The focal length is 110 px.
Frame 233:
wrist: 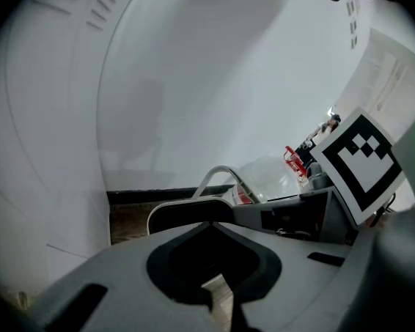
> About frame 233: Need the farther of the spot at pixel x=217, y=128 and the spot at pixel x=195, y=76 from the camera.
The spot at pixel x=217, y=128
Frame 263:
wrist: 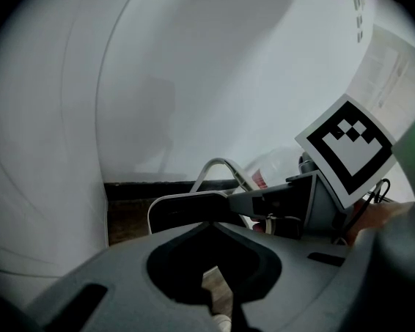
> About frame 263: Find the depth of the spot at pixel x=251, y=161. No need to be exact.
22 inches
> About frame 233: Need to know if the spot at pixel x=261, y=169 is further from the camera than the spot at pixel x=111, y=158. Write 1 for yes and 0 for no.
1
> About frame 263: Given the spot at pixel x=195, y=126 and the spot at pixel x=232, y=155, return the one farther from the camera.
The spot at pixel x=232, y=155
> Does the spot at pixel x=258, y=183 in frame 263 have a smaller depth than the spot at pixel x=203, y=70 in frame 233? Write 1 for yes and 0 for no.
0
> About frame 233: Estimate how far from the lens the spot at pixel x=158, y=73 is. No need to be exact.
7 inches
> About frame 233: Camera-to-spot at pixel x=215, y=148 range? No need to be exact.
16 inches
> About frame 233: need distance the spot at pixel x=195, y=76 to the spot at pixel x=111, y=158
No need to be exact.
12 inches
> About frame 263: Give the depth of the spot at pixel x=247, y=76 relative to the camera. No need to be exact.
9 inches
